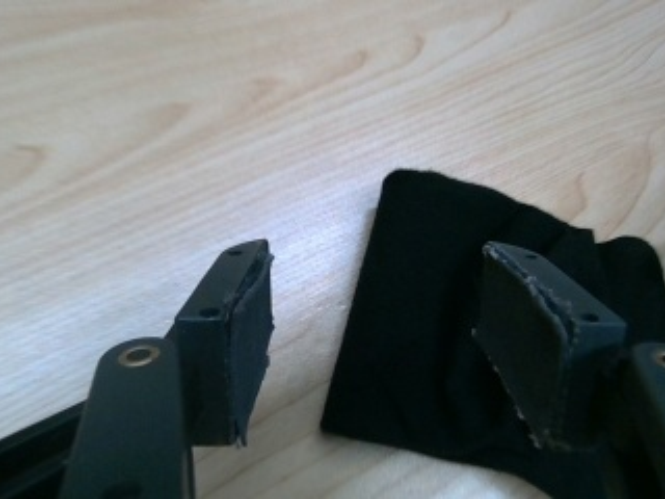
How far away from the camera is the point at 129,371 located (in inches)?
2.44

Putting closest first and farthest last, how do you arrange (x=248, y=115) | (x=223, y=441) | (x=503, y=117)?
(x=223, y=441) < (x=248, y=115) < (x=503, y=117)

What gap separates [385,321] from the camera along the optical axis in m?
0.129

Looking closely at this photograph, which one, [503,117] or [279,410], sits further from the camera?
[503,117]

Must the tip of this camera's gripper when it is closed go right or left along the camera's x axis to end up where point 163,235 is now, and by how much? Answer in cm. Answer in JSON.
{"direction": "left", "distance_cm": 6.3}

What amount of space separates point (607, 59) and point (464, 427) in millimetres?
217

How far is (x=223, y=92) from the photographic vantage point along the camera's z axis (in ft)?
0.568

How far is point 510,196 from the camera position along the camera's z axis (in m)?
0.178

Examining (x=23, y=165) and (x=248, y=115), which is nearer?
(x=23, y=165)

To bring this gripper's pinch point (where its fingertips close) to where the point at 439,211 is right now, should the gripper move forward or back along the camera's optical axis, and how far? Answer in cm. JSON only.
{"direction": "forward", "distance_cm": 4.3}

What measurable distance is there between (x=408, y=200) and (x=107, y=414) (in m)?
0.122

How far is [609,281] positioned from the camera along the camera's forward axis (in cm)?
16.6

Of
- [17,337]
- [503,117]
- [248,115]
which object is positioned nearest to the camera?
[17,337]

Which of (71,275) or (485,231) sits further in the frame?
(485,231)

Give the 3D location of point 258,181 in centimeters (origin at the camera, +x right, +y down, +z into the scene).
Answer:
(-2.6, -2.4, 15.8)

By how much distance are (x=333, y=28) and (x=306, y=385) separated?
15.9 cm

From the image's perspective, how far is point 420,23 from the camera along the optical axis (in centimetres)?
21.9

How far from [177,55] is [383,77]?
85 millimetres

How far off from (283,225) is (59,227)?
0.068m

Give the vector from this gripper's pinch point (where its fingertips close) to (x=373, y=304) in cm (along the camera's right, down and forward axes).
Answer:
(0.2, 0.9, 2.0)

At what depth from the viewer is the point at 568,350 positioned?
6.8 centimetres

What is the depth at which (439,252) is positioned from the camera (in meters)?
0.148

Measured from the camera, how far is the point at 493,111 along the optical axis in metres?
0.200

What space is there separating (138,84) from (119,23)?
0.034m

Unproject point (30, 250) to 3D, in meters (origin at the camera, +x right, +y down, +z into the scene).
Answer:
(-0.088, 0.000, 0.131)

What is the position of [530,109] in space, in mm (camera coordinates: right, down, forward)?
(91, -64, 206)

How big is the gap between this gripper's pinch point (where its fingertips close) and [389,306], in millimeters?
22
